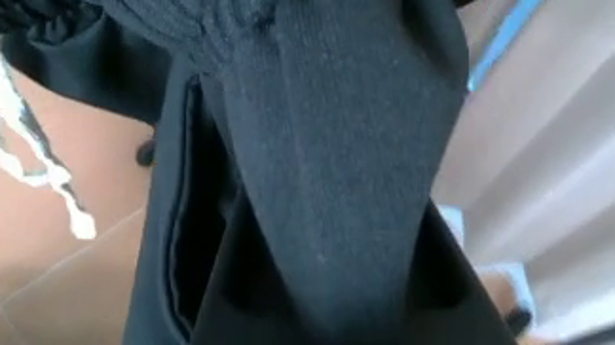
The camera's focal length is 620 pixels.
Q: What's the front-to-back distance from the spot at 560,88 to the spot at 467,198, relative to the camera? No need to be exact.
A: My estimate is 36 centimetres.
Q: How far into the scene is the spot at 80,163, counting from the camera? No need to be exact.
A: It's 125 centimetres away.
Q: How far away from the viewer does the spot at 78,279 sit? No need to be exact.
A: The spot at 78,279 sits about 115 centimetres away.
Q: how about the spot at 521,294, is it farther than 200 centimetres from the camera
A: No.
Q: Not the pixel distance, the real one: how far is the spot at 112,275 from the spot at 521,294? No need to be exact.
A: Straight line: 83 centimetres.
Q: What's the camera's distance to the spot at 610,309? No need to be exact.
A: Roughly 107 centimetres.
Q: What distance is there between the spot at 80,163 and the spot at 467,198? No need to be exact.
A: 80 centimetres or so.
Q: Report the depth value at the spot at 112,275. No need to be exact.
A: It's about 117 centimetres away.
